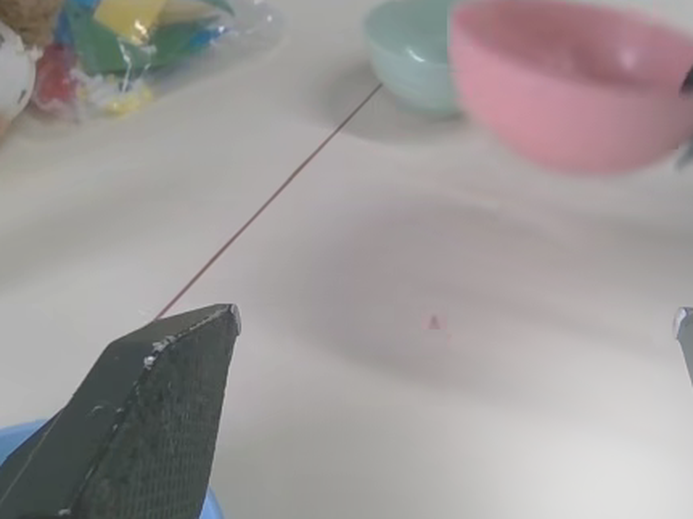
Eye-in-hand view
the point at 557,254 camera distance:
33 cm
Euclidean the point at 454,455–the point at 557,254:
14 cm
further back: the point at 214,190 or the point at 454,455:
the point at 214,190
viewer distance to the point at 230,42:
49 cm
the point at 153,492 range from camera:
7 cm
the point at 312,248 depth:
35 cm
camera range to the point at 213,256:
34 cm
